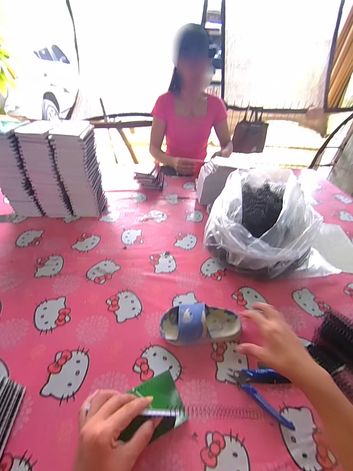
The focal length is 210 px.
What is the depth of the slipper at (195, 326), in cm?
45.9
